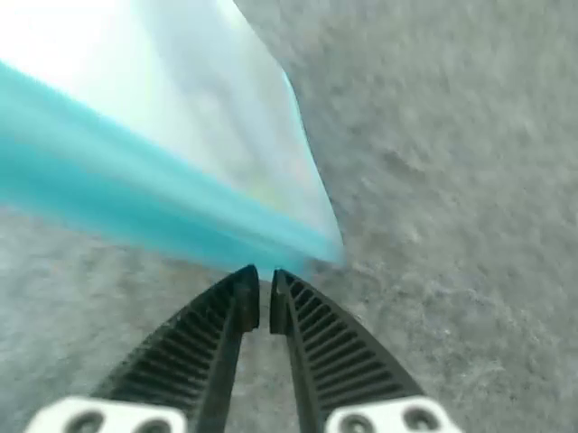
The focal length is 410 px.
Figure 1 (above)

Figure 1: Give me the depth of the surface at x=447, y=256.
9.2 inches
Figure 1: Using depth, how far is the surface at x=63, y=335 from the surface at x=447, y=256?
8.5 inches
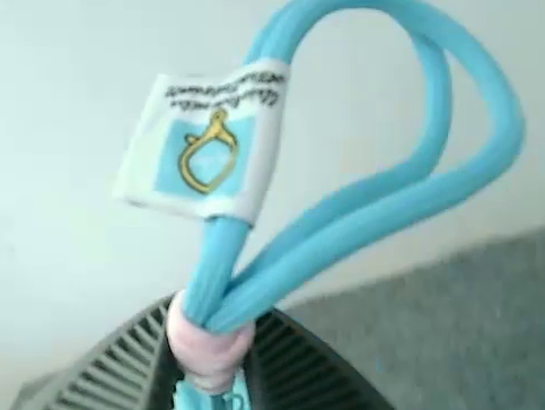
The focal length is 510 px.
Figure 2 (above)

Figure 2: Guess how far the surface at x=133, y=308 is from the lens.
22.3 inches
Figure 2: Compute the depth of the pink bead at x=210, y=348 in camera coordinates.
4.0 inches
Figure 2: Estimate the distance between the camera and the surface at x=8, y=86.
15.5 inches
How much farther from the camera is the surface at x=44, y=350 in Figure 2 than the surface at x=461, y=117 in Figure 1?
14.7 inches
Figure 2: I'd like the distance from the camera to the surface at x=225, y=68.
15.5 inches
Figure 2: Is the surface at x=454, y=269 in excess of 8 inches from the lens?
yes
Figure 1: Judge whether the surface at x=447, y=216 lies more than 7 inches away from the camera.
yes
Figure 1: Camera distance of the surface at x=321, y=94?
9.8 inches
